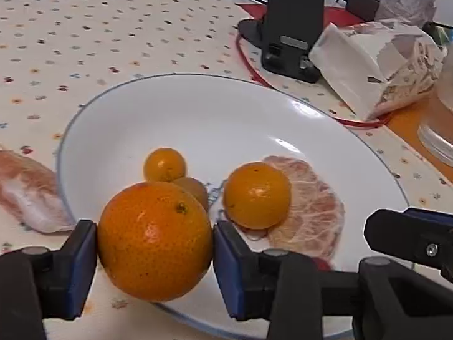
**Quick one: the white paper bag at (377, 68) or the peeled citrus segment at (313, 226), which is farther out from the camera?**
the white paper bag

